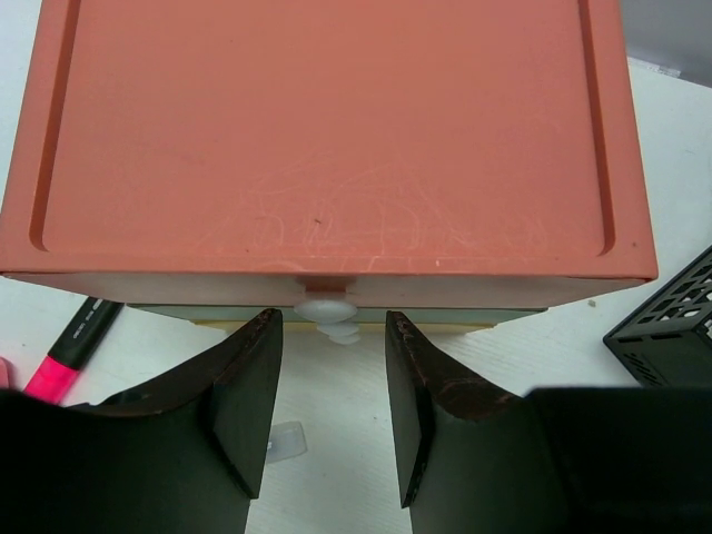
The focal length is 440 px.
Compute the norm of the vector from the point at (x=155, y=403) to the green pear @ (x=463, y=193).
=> green pear not found
How far is the point at (x=448, y=338) to the point at (x=412, y=105)?
=> 233 mm
Point to a white knob, then give the depth in millimeters.
=> (x=327, y=308), 146 mm
